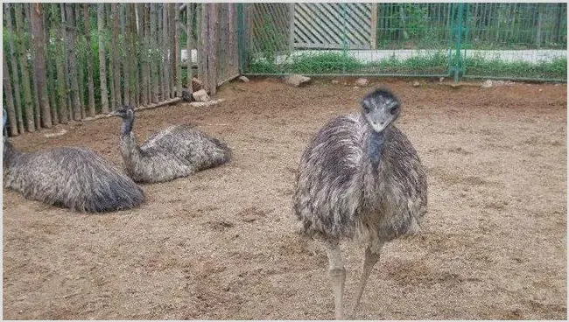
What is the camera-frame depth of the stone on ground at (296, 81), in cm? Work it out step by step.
Opposite edges: (285, 79), (310, 81)
Physical size across the line of sight ≈ 38.4 cm
Size in the image = √((310 - 285)² + (81 - 79)²) = 25 px
Focal length ≈ 640 px
Distance = focal length · physical size / size in the image = 640 · 38.4 / 25 = 983.0 cm
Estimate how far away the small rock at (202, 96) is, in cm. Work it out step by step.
Opposite edges: (192, 96), (209, 96)
Physical size across the line of sight ≈ 22.6 cm
Size in the image = 209 - 192 = 17 px
Distance = focal length · physical size / size in the image = 640 · 22.6 / 17 = 850.8 cm
